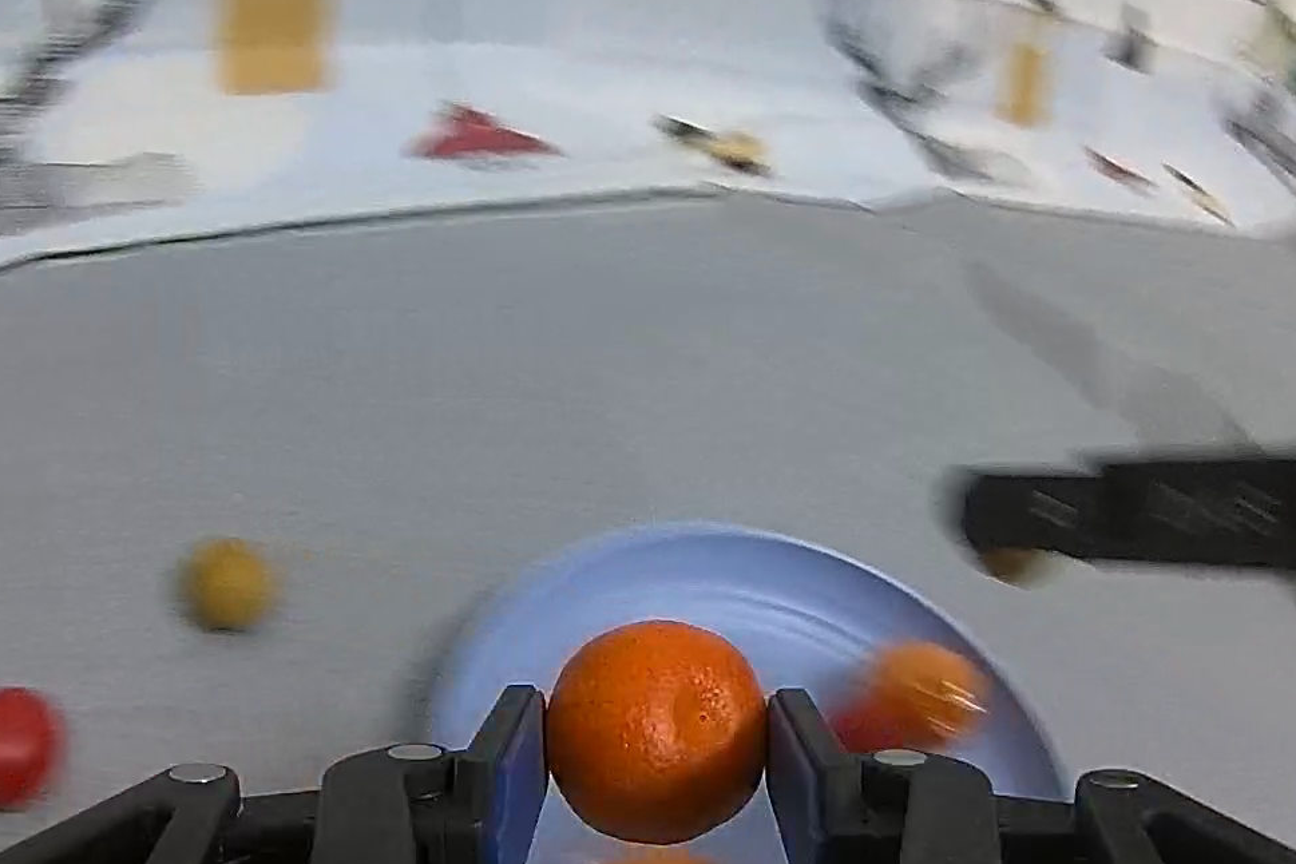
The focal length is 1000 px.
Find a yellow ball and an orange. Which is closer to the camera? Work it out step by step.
Yellow ball: pixel (232, 587), depth ≈ 27.6 cm
Orange: pixel (656, 713), depth ≈ 14.1 cm
Comparison: 14.1 < 27.6
Closer: orange
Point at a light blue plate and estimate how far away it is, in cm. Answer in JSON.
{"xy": [804, 611], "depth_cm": 34.4}
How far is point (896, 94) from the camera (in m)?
0.73
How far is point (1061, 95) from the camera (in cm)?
82.3
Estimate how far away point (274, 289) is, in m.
0.39
